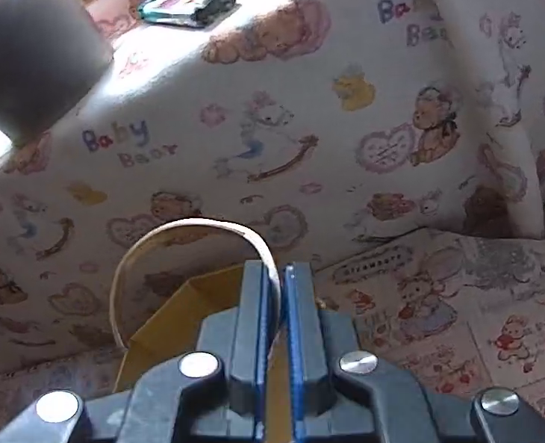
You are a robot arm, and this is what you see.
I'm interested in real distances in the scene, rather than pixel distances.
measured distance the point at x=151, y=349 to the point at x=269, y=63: 16.1 centimetres
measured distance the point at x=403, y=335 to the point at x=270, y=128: 11.3 centimetres
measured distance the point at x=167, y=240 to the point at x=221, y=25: 11.6 centimetres
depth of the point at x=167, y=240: 23.5 centimetres
